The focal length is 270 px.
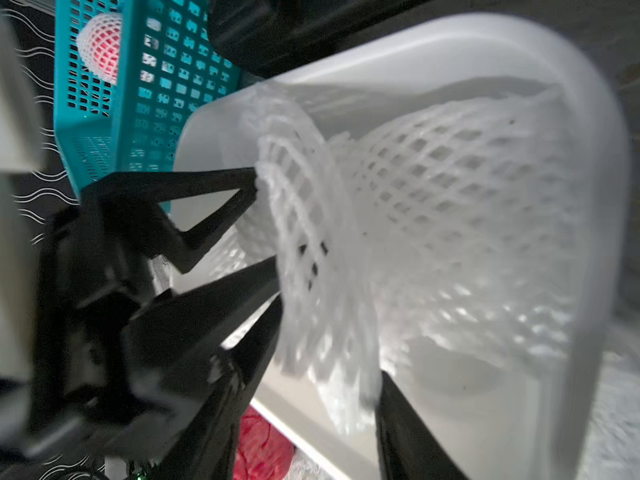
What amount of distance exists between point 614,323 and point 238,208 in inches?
6.57

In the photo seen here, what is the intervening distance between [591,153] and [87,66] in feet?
1.746

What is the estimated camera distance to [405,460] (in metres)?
0.064

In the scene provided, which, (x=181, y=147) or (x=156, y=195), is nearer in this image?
(x=156, y=195)

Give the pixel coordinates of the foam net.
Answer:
(302,187)

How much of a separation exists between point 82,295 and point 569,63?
0.500ft

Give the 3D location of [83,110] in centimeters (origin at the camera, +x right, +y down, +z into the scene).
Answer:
(-35.8, -18.3, 38.7)

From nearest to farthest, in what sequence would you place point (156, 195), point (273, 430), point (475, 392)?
point (156, 195), point (475, 392), point (273, 430)

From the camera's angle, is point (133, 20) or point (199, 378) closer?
point (199, 378)

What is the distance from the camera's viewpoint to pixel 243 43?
0.529 ft

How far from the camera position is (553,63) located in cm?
6.4

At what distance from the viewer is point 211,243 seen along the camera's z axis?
149 mm

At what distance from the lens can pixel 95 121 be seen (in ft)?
1.309

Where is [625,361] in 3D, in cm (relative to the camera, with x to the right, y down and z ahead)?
(11.5, 4.3, 10.8)

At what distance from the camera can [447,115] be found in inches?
3.45

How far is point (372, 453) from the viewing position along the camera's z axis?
0.394ft

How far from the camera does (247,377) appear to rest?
0.100 m

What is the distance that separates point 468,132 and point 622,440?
0.413 ft
